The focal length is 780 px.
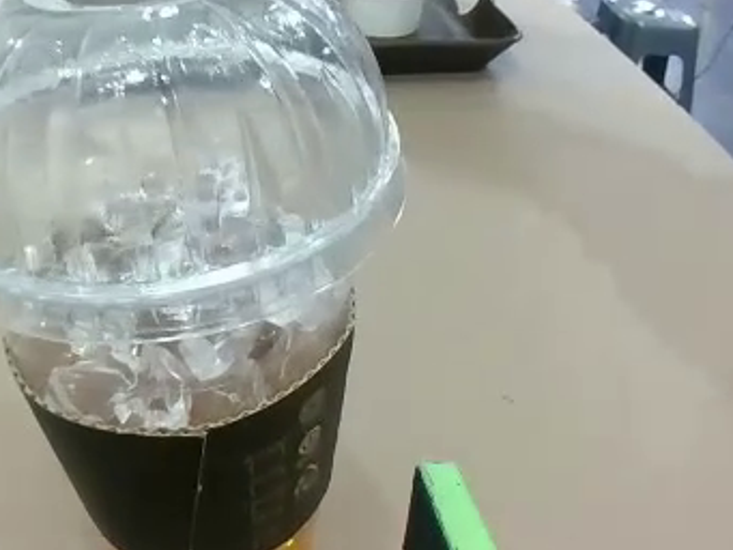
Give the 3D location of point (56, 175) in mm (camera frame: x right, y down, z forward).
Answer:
(-45, -15, 107)

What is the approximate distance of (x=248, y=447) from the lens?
143mm

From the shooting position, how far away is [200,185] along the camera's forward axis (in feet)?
0.36

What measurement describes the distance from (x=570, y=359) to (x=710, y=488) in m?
0.08

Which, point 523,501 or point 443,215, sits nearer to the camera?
point 523,501

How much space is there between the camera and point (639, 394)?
0.972 ft

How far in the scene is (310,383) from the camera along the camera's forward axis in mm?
145

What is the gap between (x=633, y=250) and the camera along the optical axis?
1.213ft

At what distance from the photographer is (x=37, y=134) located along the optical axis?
0.356 ft

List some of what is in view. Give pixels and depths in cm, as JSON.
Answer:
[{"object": "cup", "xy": [162, 293], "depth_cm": 10.5}]

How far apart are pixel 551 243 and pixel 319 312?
0.26 metres

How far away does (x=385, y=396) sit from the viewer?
0.29 metres

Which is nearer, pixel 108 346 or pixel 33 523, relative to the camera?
pixel 108 346

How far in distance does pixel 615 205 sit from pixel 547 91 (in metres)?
0.14

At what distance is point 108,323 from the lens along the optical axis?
0.11m

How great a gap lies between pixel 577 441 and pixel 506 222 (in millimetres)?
138

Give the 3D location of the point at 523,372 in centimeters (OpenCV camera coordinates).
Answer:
(6.3, 3.9, 30.3)

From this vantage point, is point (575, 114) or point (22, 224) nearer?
point (22, 224)
